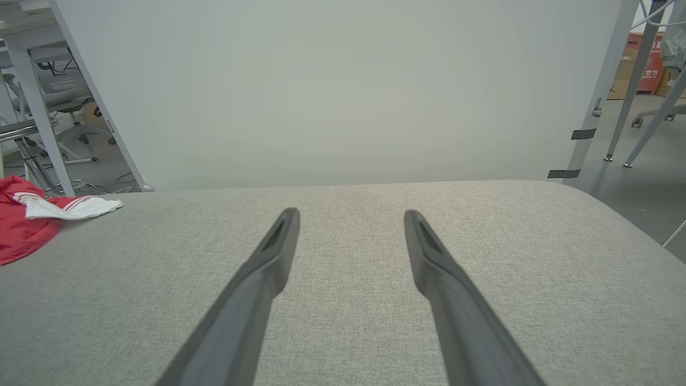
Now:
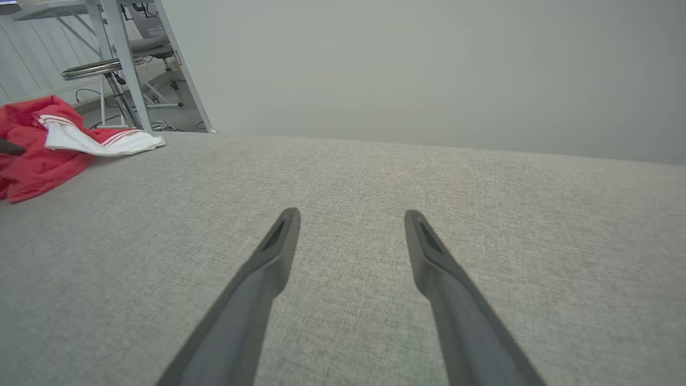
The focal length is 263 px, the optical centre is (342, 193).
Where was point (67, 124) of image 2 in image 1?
[38, 198]
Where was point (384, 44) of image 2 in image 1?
[287, 117]
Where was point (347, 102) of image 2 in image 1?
[266, 156]
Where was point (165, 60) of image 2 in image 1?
[72, 114]
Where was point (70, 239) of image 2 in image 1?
[81, 276]
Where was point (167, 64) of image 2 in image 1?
[75, 118]
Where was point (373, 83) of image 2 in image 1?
[283, 142]
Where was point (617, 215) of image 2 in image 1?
[392, 213]
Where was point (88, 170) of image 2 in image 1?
[63, 232]
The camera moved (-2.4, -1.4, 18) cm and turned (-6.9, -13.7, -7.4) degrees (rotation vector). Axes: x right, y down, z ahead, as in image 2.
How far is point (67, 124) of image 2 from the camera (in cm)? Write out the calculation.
Same point in image 1: (38, 198)
Lens distortion: too large to triangulate
Depth by eye ≈ 32.2 cm
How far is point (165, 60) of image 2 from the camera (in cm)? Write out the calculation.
Same point in image 1: (72, 114)
Lens distortion: too large to triangulate
Depth by eye ≈ 231.3 cm
